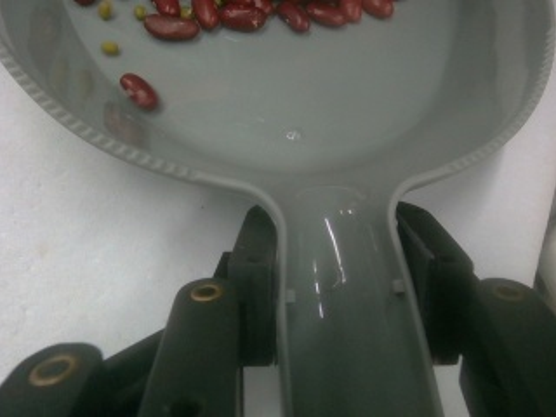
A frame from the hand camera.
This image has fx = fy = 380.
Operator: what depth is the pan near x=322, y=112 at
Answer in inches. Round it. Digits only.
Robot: 5
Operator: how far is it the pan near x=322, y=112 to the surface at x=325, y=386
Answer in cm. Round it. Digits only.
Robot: 8
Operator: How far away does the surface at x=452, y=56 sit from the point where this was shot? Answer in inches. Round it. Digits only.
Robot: 5
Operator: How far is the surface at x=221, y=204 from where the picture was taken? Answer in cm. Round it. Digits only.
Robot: 11
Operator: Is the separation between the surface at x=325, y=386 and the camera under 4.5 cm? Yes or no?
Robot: no
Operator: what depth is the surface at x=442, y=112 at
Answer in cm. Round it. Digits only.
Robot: 12
